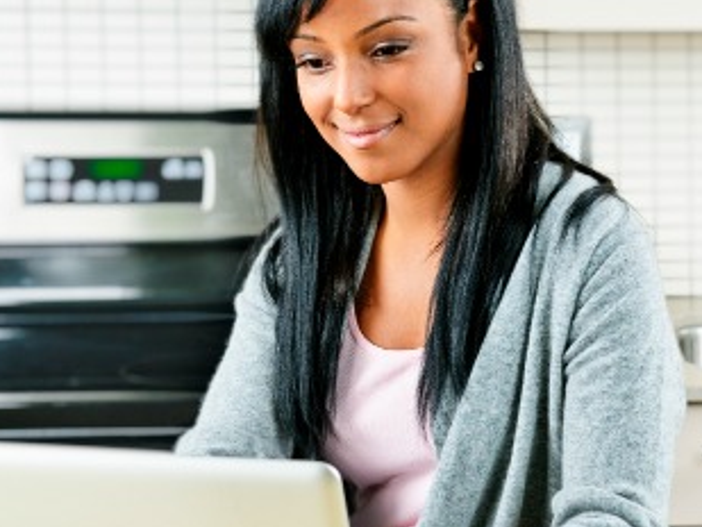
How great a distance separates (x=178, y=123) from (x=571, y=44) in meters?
0.62

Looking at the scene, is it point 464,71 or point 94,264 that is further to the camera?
point 94,264

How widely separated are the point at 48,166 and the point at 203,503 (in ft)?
6.68

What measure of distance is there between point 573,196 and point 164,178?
1.41m

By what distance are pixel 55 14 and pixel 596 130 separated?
85 cm

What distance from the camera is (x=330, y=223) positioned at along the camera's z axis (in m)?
1.92

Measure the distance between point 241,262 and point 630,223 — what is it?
117 centimetres

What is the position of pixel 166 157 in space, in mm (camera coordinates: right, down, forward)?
(-272, -156, 3139)

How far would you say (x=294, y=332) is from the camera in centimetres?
188

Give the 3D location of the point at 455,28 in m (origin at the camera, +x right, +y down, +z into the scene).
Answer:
(0.09, -0.20, 1.76)

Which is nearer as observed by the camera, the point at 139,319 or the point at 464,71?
the point at 464,71

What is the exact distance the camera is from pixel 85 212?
123 inches

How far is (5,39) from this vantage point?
10.8ft

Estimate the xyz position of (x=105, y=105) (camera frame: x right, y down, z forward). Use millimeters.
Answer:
(-381, -245, 3298)

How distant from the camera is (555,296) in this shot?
174cm

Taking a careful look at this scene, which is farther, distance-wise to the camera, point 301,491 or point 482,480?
point 482,480

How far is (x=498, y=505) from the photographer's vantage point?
1763 mm

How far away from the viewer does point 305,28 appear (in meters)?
1.71

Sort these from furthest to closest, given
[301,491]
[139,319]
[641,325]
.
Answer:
[139,319] → [641,325] → [301,491]

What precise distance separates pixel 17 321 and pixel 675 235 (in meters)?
1.02

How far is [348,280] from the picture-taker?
1909 mm

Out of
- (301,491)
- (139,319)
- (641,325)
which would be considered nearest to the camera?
(301,491)

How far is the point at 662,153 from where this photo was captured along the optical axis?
329cm
